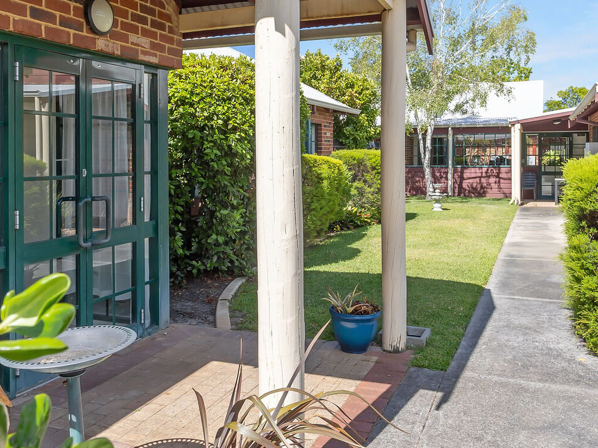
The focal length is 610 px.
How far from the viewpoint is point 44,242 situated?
4338mm

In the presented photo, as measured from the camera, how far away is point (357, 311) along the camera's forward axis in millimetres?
5265

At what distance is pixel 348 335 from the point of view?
517 cm

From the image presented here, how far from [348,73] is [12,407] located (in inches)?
830

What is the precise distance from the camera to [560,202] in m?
5.43

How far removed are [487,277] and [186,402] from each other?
17.8ft

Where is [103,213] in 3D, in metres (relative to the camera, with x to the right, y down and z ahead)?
(-1.57, -0.09, 4.88)

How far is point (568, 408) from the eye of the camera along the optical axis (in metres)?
4.24

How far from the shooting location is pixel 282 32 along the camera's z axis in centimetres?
279

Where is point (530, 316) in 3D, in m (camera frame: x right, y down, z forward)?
(2.37, 0.94, 6.49)

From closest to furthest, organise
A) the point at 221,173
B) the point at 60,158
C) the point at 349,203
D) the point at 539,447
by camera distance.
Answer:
the point at 539,447 < the point at 60,158 < the point at 221,173 < the point at 349,203

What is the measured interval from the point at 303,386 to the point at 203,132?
4.79 m

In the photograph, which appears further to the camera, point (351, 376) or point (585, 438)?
point (351, 376)

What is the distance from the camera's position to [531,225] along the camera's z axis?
1415 centimetres

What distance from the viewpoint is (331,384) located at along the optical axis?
14.9 ft

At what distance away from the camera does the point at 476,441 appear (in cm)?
374

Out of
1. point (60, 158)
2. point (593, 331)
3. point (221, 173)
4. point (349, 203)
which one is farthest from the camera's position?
point (349, 203)

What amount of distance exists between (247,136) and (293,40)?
15.8 ft

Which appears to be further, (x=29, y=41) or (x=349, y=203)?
(x=349, y=203)

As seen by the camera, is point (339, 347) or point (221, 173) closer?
point (339, 347)

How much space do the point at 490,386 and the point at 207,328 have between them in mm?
2626

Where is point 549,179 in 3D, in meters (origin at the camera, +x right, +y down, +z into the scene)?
(8.65, -1.59, 21.40)

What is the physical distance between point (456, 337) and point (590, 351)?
1.09m
